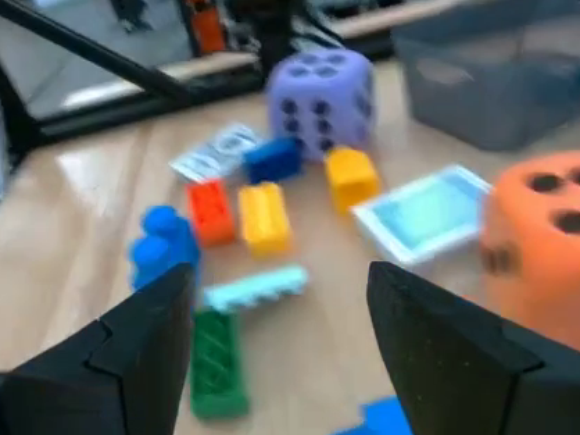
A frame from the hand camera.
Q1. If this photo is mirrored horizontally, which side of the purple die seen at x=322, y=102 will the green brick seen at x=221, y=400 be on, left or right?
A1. right

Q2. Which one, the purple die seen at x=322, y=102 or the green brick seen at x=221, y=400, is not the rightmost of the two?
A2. the green brick

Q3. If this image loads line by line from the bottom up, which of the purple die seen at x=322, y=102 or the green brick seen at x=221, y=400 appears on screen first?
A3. the green brick

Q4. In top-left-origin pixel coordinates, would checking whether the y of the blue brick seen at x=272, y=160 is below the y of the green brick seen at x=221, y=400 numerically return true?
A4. yes

